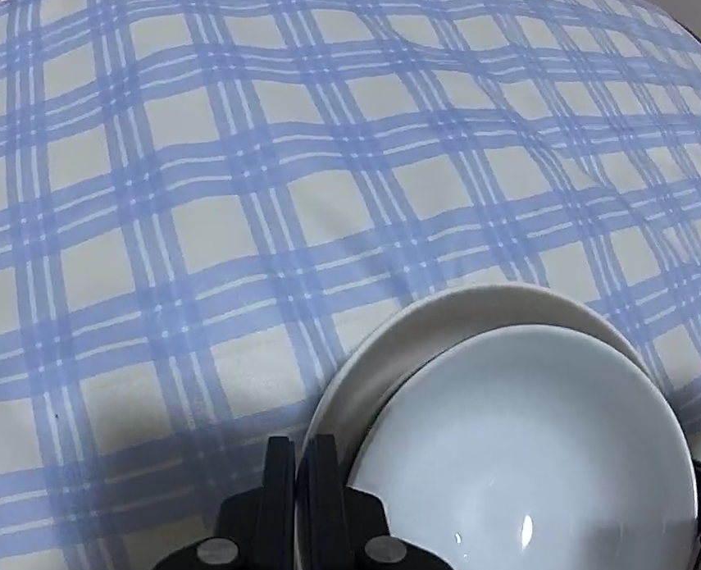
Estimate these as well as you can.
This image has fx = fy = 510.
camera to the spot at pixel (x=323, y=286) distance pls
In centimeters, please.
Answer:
19.2 cm
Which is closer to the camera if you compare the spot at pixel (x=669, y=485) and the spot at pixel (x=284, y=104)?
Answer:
the spot at pixel (x=669, y=485)
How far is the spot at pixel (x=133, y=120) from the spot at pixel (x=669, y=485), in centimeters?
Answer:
25.3 cm
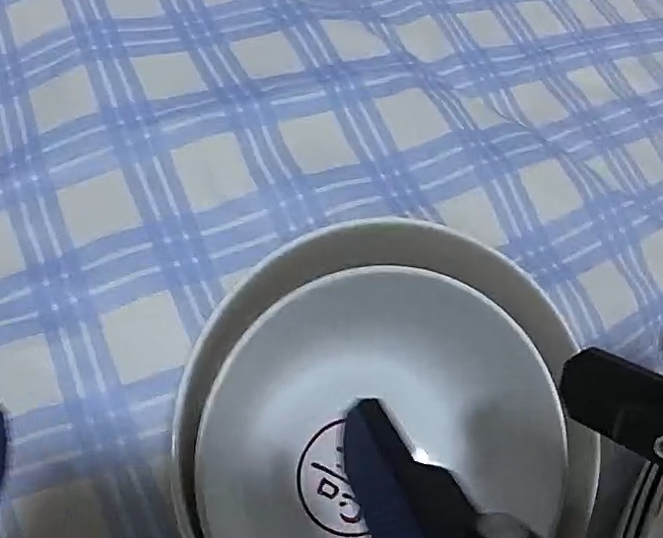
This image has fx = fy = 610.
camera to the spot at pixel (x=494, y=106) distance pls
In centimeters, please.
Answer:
31.7 cm
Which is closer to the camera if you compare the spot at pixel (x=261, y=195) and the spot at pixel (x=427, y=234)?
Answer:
the spot at pixel (x=427, y=234)
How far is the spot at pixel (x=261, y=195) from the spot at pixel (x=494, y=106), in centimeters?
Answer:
15.0 cm
